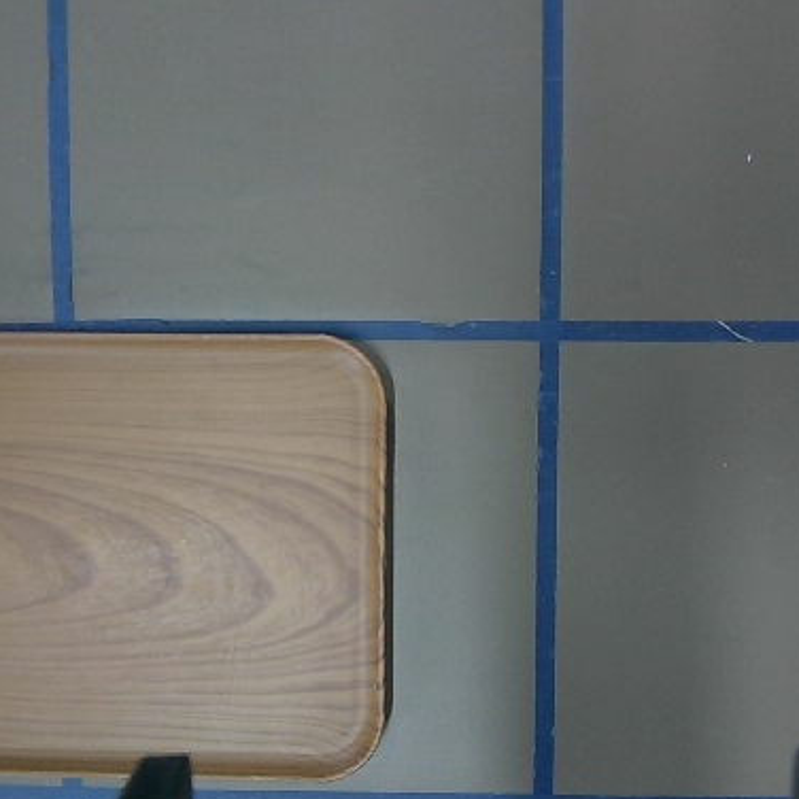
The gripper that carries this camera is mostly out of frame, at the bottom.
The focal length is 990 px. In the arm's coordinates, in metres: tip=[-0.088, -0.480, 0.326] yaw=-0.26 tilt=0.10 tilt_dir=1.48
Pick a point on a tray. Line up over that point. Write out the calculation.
Tray: at (71, 553)
Where the gripper would land: (451, 530)
Error right in the image ≈ -0.193 m
Error up in the image ≈ -0.009 m
Image right, in the arm's axes = (cos(yaw), sin(yaw)) = (cos(-0.26), sin(-0.26)) = (0.966, -0.257)
Image up, in the arm's axes = (-sin(yaw), cos(yaw)) = (0.257, 0.966)
Move = error right × image right + error up × image up = -0.193 × (0.966, -0.257) + (-0.009) × (0.257, 0.966) = (-0.189, 0.041) m
Target = tip + move = (-0.088, -0.480) + (-0.189, 0.041) = (-0.277, -0.439) m
Length of the move = √((-0.189)² + 0.041²) = 0.193 m
Lined up before moving (within 0.02 m)? 0.193 ≥ 0.02, so no
